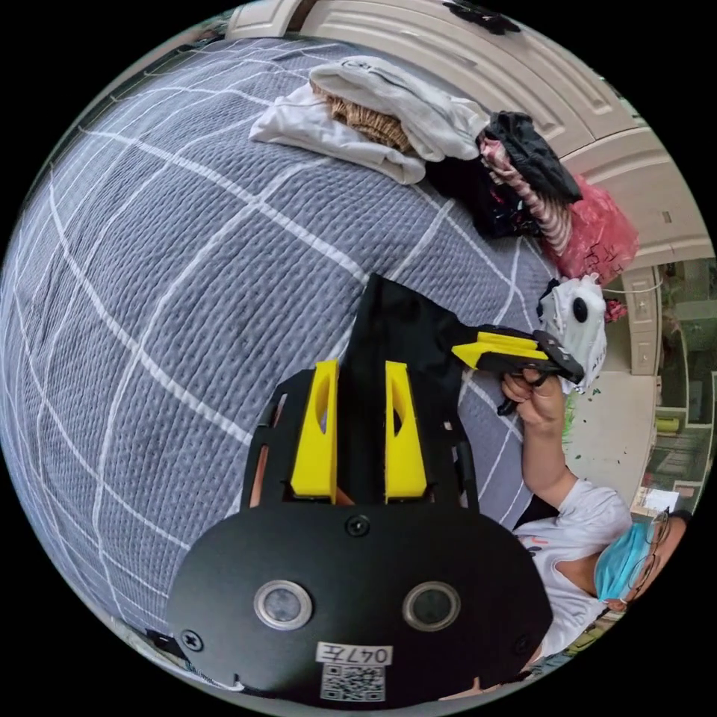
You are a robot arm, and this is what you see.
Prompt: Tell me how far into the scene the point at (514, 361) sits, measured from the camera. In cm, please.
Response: 16.6

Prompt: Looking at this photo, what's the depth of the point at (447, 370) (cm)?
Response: 19.9

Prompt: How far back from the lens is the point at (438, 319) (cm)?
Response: 19.0

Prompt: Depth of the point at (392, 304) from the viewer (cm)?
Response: 17.7

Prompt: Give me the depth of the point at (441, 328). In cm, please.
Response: 19.0

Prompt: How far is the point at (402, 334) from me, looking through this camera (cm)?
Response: 18.4

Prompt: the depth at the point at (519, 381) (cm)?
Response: 20.3

